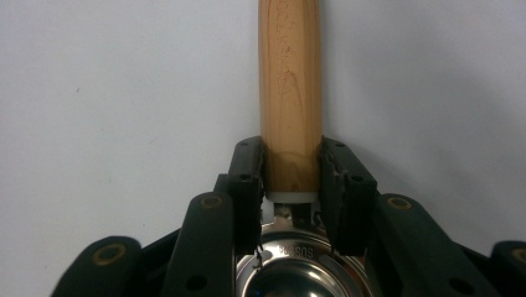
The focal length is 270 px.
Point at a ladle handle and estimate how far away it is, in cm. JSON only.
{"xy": [289, 93], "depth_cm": 8.8}
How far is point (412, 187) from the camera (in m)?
0.10
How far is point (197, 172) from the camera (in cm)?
12.2
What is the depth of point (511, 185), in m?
0.10
